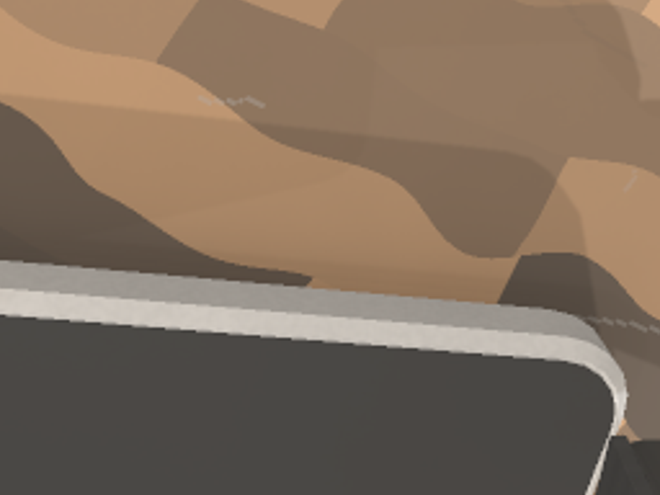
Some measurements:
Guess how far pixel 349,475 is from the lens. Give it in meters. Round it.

Maybe 0.14 meters.

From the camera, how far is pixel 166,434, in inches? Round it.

About 5 inches from the camera.

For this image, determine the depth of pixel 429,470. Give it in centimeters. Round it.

14 centimeters from the camera.

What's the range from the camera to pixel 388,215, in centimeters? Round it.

Looks like 13 centimeters.

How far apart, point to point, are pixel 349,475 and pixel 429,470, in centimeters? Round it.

About 1 centimeter.

